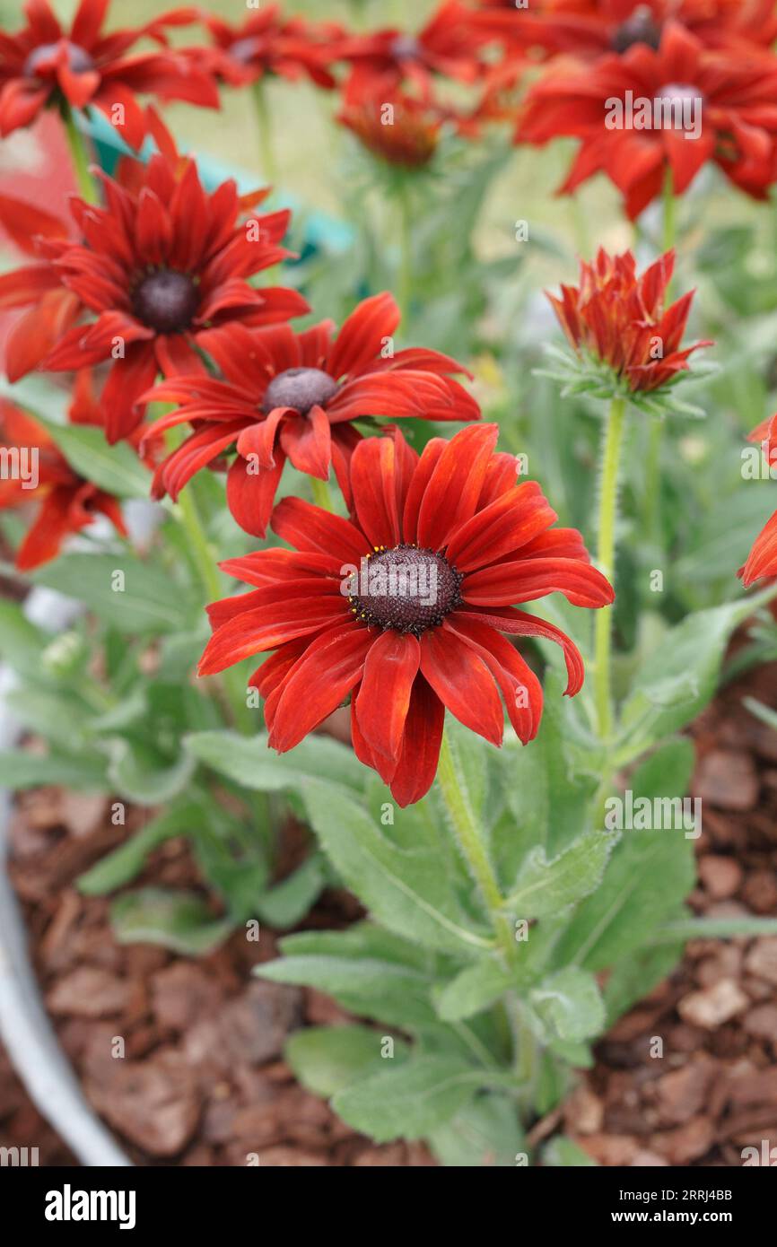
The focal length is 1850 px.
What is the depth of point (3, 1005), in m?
0.579
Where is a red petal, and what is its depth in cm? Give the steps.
Position in the image: (419, 745)
Endpoints: (408, 805), (423, 677)
Span in the image = sqrt((423 - 408)^2 + (805 - 677)^2) = 129 px
Actual span ≈ 2.6 cm
Depth = focal length * actual span / span in the image = 1850 * 2.6 / 129 = 37.3 cm
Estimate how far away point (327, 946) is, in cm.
50.8
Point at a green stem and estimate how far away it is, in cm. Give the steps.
Position in the image: (656, 422)
Endpoints: (649, 539), (667, 165)
Span in the image = sqrt((667 - 649)^2 + (539 - 165)^2) = 374 px
Actual span ≈ 11.8 cm
Depth = focal length * actual span / span in the image = 1850 * 11.8 / 374 = 58.4 cm
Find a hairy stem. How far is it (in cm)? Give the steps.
Position in the image: (606, 562)
Endpoints: (601, 737), (614, 398)
Span in the image = sqrt((614 - 601)^2 + (737 - 398)^2) = 339 px
Actual span ≈ 8.3 cm
Depth = focal length * actual span / span in the image = 1850 * 8.3 / 339 = 45.3 cm
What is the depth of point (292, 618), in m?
0.381
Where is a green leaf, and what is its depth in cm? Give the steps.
Position in the image: (635, 875)
Endpoints: (592, 969), (693, 747)
Span in the image = sqrt((693 - 592)^2 + (969 - 747)^2) = 244 px
Actual span ≈ 6.6 cm
Depth = focal length * actual span / span in the image = 1850 * 6.6 / 244 = 50.0 cm
